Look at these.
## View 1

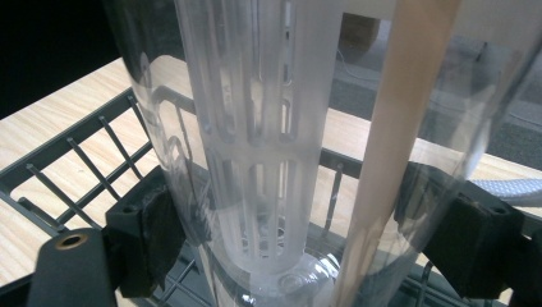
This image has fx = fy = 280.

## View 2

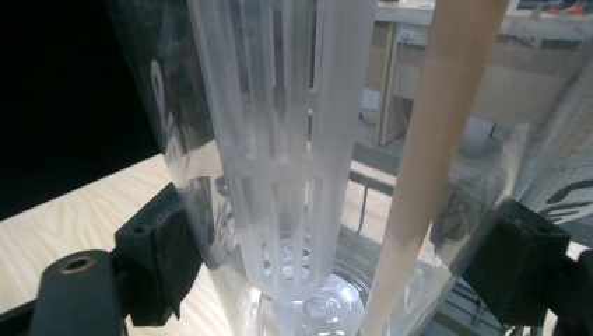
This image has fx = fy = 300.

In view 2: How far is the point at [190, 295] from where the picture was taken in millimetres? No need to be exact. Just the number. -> 281
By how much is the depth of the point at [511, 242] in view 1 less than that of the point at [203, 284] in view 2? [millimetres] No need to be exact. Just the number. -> 226
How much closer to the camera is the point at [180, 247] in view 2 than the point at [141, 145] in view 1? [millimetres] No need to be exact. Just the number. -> 205
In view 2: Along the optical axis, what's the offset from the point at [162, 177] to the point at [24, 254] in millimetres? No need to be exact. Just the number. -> -115
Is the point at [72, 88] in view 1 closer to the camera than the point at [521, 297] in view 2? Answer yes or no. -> No.
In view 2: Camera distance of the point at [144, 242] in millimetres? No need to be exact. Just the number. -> 63
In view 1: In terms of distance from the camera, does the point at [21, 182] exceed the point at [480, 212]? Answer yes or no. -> Yes.
